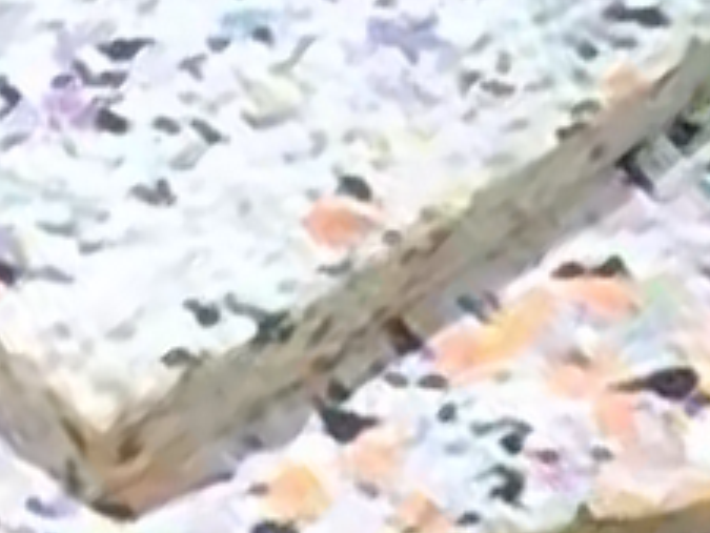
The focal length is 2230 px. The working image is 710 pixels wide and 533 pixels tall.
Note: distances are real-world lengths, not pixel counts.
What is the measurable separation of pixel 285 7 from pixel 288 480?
0.204m

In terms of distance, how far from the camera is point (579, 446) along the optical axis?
0.758 meters

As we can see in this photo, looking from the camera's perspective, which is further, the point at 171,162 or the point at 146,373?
the point at 171,162

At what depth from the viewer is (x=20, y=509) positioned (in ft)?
2.322

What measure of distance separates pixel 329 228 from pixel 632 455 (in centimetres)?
12.8

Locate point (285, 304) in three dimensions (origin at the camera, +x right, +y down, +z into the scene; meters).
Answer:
(-0.023, 0.013, 0.746)

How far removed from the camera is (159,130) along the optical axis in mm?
796

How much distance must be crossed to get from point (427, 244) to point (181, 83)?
11.3cm

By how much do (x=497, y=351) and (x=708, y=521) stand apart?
96mm

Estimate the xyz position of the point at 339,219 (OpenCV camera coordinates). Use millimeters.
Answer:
(-6, -16, 775)

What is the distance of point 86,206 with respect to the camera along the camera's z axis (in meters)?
0.758

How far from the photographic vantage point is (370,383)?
77.0 cm

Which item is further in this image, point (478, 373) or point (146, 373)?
point (478, 373)

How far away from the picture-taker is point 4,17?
0.829 metres

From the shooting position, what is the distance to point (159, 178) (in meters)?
0.775

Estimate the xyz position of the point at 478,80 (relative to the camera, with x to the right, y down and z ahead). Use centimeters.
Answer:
(4.6, -6.9, 82.9)

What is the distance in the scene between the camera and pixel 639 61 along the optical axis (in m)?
0.863

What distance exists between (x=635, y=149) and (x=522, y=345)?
0.107m

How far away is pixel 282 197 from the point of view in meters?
0.779

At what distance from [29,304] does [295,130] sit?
0.125 meters
